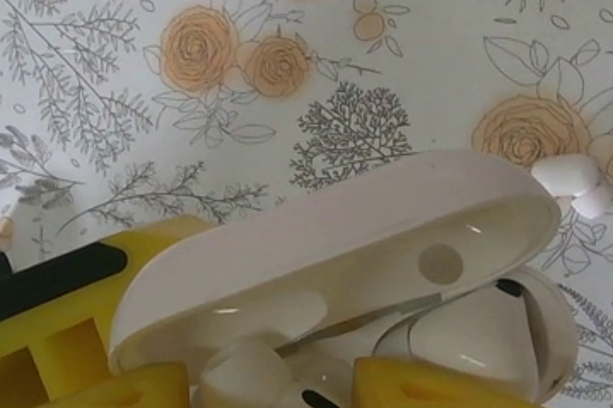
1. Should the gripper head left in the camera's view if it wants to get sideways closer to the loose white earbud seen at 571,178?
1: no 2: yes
1
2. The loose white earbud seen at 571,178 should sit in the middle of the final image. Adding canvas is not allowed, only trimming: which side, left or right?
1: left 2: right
1
